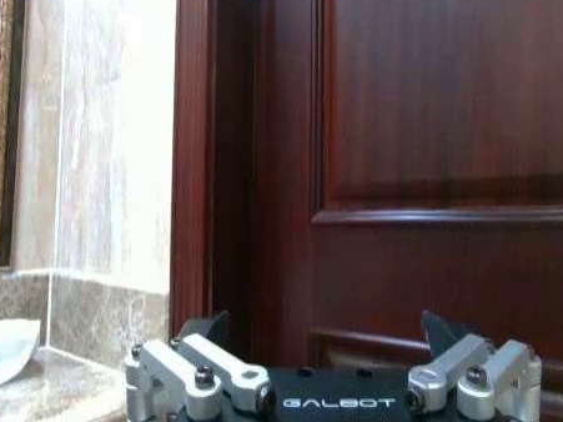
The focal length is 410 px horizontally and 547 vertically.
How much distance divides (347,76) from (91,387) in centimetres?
55.1

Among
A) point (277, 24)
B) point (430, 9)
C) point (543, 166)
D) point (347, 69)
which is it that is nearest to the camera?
point (543, 166)

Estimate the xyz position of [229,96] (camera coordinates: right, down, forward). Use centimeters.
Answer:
(-8.4, -14.2, 67.0)

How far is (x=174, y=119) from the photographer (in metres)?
0.67

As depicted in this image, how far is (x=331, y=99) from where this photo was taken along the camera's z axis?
2.108ft

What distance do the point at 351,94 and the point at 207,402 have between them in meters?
0.55

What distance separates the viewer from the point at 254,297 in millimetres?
699

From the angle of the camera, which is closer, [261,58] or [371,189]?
[371,189]

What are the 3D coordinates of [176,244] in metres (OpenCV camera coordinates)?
(-0.163, 0.038, 0.655)

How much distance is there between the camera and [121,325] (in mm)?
729

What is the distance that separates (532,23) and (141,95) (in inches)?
25.19

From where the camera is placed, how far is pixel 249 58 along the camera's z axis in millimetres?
709

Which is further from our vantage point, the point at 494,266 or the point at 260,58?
the point at 260,58

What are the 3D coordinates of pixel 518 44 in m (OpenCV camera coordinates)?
(0.305, -0.160, 0.493)

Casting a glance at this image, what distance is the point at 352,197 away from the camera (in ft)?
2.02

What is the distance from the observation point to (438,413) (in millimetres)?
123

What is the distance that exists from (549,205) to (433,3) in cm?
25.9

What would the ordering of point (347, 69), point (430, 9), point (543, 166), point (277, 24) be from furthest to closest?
point (277, 24), point (347, 69), point (430, 9), point (543, 166)

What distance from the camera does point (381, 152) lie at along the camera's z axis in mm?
591

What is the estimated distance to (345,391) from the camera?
12.8 cm

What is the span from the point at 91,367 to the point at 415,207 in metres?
0.60

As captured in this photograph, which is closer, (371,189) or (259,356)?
(371,189)

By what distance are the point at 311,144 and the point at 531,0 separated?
33.9 cm
